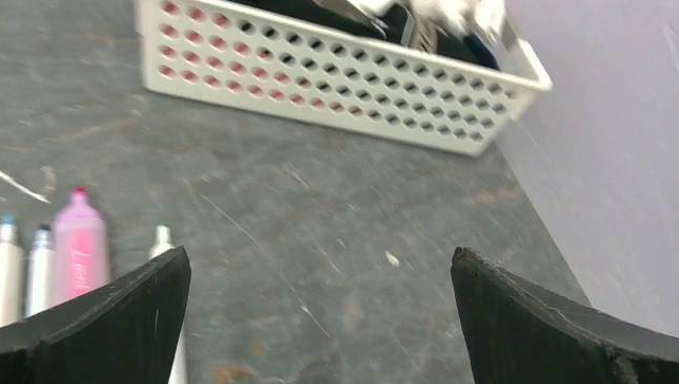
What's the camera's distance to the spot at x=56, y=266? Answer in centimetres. 20.7
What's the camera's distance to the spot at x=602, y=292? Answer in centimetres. 36.5
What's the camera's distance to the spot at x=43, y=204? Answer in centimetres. 23.5
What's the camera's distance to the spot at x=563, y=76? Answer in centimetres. 40.2
